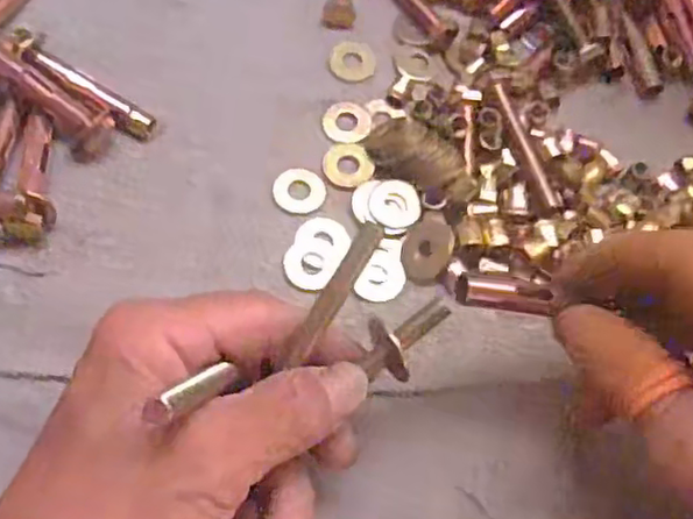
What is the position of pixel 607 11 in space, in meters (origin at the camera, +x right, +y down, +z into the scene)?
(0.115, -0.110, 0.337)

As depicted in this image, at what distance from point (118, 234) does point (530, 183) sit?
6.27 inches

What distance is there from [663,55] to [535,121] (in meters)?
0.072

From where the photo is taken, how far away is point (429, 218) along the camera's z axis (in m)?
0.289

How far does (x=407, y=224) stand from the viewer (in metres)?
0.289

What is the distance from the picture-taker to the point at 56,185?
0.277 m

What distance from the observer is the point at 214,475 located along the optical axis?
0.180 m

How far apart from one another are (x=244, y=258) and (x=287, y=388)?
3.50 inches

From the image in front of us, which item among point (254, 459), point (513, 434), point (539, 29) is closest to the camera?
point (254, 459)

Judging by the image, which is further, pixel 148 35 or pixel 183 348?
pixel 148 35

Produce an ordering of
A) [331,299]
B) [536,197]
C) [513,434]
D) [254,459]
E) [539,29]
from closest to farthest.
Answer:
[254,459], [331,299], [513,434], [536,197], [539,29]

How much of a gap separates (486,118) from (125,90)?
0.147m

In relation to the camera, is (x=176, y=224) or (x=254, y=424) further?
(x=176, y=224)

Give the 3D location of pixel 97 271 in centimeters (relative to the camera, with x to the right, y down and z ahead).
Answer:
(-9.0, 0.4, 26.8)

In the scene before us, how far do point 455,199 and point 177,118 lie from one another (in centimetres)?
11.7

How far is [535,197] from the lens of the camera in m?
0.293

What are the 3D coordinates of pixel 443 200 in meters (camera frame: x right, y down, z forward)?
(0.037, -0.023, 0.291)

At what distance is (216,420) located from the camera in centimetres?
18.8

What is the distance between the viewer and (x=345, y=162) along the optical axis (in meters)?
0.301

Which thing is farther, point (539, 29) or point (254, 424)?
point (539, 29)

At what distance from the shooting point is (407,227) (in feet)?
0.947

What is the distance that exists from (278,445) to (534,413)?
0.109m

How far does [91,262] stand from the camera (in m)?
0.269
